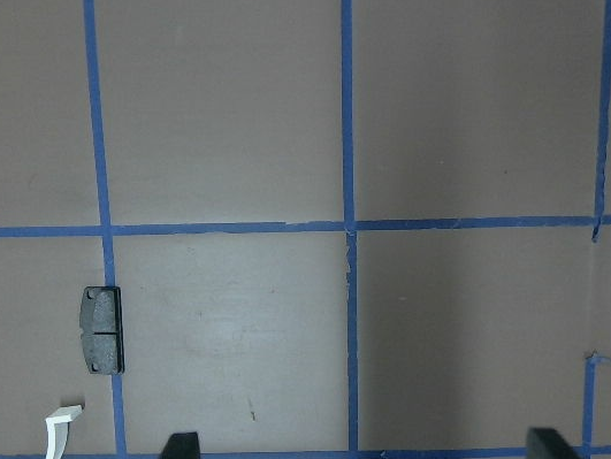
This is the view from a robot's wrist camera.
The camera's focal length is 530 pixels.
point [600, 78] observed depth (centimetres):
50.3
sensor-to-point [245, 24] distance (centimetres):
50.9
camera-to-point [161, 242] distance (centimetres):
53.1
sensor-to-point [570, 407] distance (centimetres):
53.3
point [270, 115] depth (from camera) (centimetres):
51.6
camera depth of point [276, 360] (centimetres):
53.8
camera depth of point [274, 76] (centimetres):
51.3
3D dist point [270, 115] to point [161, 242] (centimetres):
16.4
